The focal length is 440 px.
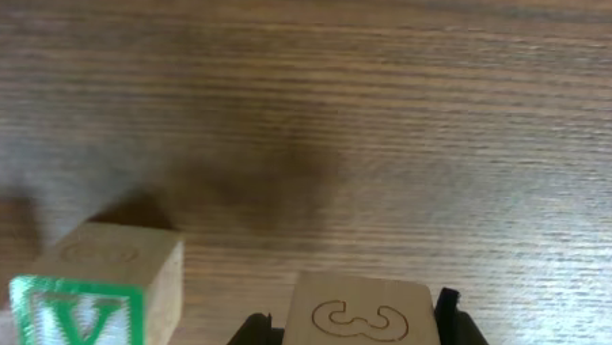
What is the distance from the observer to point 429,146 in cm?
12.3

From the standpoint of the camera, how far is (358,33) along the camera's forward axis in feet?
0.377

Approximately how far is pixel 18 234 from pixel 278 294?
79mm

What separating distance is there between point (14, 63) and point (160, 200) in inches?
2.02

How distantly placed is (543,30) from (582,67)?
0.61 inches

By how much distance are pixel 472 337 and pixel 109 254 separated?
9.0 centimetres

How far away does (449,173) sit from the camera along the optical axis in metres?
0.125

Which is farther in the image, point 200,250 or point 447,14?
point 200,250

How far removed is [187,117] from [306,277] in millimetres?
56

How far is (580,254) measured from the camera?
0.432 feet

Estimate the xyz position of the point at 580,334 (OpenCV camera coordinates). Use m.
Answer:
(0.092, 0.054, 0.140)

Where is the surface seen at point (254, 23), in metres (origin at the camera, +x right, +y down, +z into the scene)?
(-0.013, -0.038, 0.115)

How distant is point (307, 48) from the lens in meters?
0.117

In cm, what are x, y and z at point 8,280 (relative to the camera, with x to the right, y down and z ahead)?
(-9.0, 3.3, 13.9)

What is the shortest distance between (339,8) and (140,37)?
52 millimetres

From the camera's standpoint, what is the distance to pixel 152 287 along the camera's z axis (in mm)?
109

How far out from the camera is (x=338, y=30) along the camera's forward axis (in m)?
0.115

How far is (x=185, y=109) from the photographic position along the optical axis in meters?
0.122

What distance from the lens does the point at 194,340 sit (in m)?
0.144
